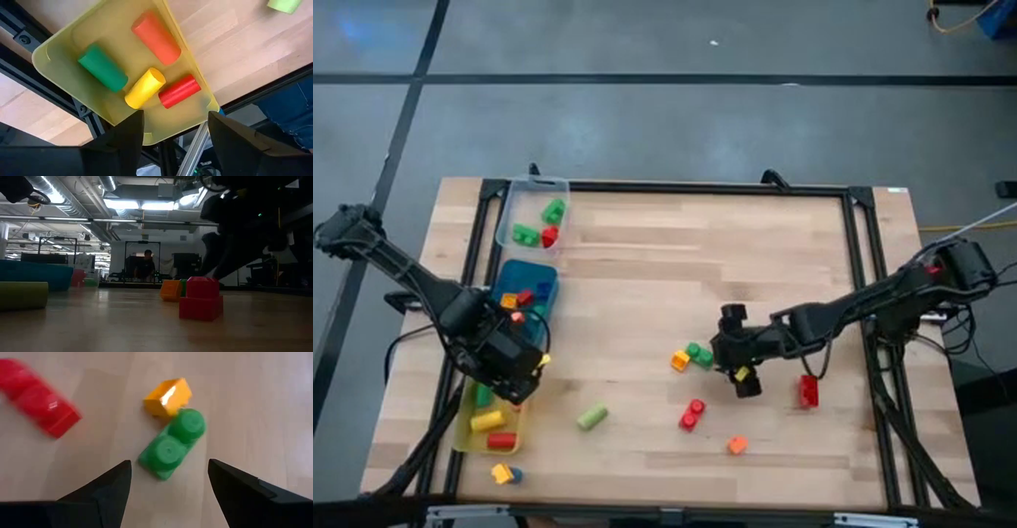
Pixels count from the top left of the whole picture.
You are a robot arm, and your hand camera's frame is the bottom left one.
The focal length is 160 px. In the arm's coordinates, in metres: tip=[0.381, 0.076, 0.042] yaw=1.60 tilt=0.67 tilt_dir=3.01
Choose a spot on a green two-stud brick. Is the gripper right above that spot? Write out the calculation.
Green two-stud brick: at (170, 444)
Spot straight below the gripper: (167, 468)
Gap right in the image ≈ 0.002 m
Gap up in the image ≈ 0.017 m
Image right, in the arm's axes = (cos(yaw), sin(yaw)) = (cos(1.60), sin(1.60)) = (-0.029, 1.000)
Image up, in the arm's axes = (-sin(yaw), cos(yaw)) = (-1.000, -0.029)
Move = gap right × image right + gap up × image up = 0.002 × (-0.029, 1.000) + 0.017 × (-1.000, -0.029) = (-0.017, 0.002) m
New position = tip + move = (0.381, 0.076) + (-0.017, 0.002) = (0.364, 0.078) m
Length of the move = √((-0.017)² + 0.002²) = 0.017 m
Lined up (within 0.02 m)? 0.017 < 0.02, so yes
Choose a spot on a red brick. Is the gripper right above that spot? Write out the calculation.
Red brick: at (39, 401)
Spot straight below the gripper: (167, 468)
Gap right in the image ≈ -0.096 m
Gap up in the image ≈ 0.047 m
Image right, in the arm's axes = (cos(yaw), sin(yaw)) = (cos(1.60), sin(1.60)) = (-0.029, 1.000)
Image up, in the arm's axes = (-sin(yaw), cos(yaw)) = (-1.000, -0.029)
Move = gap right × image right + gap up × image up = -0.096 × (-0.029, 1.000) + 0.047 × (-1.000, -0.029) = (-0.044, -0.097) m
New position = tip + move = (0.381, 0.076) + (-0.044, -0.097) = (0.337, -0.021) m
Length of the move = √((-0.044)² + (-0.097)²) = 0.107 m
Lined up (within 0.02 m)? 0.107 ≥ 0.02, so no
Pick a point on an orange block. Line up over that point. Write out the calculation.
Orange block: at (167, 397)
Spot straight below the gripper: (167, 468)
Gap right in the image ≈ 0.002 m
Gap up in the image ≈ 0.060 m
Image right, in the arm's axes = (cos(yaw), sin(yaw)) = (cos(1.60), sin(1.60)) = (-0.029, 1.000)
Image up, in the arm's axes = (-sin(yaw), cos(yaw)) = (-1.000, -0.029)
Move = gap right × image right + gap up × image up = 0.002 × (-0.029, 1.000) + 0.060 × (-1.000, -0.029) = (-0.060, 0.000) m
New position = tip + move = (0.381, 0.076) + (-0.060, 0.000) = (0.321, 0.076) m
Length of the move = √((-0.060)² + 0.000²) = 0.060 m
Lined up already (within 0.02 m)? 0.060 ≥ 0.02, so no
